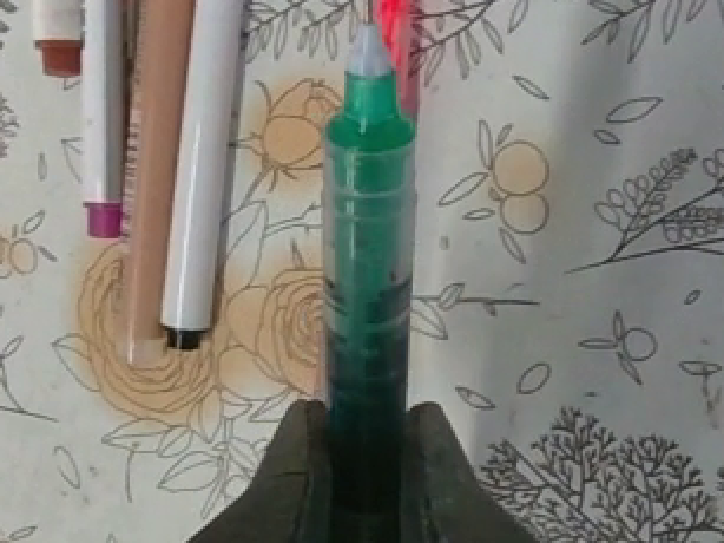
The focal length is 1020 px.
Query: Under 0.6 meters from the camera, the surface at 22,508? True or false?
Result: True
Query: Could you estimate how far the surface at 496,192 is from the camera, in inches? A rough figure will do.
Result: About 7 inches
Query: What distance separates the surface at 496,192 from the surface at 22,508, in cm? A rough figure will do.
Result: About 14 centimeters
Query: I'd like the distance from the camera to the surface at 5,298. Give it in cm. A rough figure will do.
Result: About 24 centimeters
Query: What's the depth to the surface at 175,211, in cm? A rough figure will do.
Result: About 20 centimeters
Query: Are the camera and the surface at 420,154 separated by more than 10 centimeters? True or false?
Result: True
